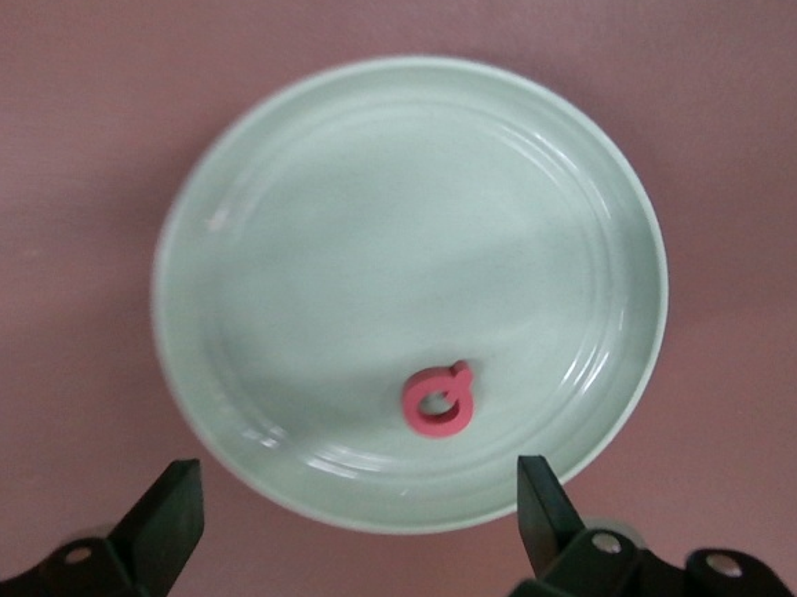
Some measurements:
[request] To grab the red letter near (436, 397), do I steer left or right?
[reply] right
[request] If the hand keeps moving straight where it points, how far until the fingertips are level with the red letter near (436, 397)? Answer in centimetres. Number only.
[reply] 7.4
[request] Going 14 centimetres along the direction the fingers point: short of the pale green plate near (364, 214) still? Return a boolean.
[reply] false
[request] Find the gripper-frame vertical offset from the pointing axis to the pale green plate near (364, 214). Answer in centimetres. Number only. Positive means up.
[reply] 7.6
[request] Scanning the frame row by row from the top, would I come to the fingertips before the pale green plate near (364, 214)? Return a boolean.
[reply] false
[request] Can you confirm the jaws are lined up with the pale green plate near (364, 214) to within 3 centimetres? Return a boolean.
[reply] false
